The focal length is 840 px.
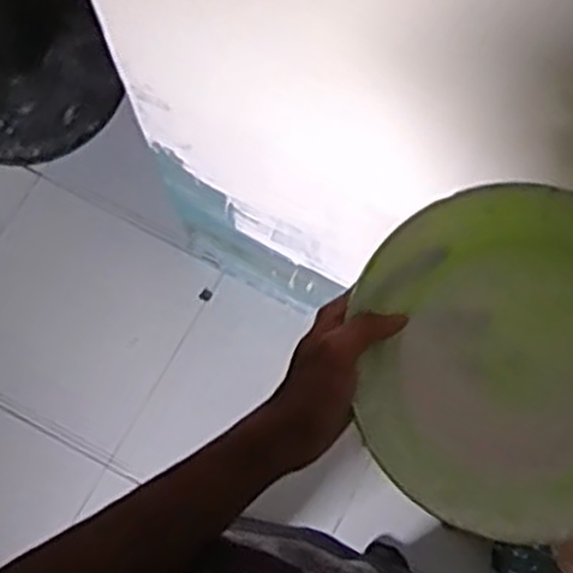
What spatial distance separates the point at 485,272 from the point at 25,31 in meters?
1.493

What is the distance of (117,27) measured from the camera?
42.46 inches

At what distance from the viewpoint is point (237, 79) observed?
111.4 centimetres

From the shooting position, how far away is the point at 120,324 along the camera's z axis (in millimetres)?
1649

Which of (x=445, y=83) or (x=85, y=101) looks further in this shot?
(x=85, y=101)

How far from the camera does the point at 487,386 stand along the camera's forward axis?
0.534m

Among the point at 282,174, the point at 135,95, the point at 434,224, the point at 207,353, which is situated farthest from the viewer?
the point at 207,353

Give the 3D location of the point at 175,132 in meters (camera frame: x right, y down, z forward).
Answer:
(-0.146, -0.204, 1.128)

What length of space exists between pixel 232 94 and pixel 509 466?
2.422 ft

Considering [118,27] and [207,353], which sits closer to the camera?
[118,27]

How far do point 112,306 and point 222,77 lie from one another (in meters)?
0.680

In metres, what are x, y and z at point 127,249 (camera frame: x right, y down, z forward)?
(-0.307, -0.073, 1.664)

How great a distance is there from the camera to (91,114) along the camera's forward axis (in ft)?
5.604

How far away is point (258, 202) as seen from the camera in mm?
1180

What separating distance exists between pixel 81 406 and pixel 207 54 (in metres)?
0.805

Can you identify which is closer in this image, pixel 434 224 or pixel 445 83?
pixel 434 224

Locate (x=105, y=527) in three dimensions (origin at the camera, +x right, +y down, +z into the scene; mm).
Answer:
(-104, 139, 494)

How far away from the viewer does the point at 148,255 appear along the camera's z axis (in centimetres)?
165.7

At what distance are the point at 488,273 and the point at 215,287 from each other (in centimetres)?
111.7

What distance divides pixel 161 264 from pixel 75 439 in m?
0.366

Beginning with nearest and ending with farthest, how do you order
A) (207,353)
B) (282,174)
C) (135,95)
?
1. (135,95)
2. (282,174)
3. (207,353)

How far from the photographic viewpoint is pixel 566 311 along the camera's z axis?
1.739 ft

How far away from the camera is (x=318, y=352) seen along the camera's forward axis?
0.504 metres
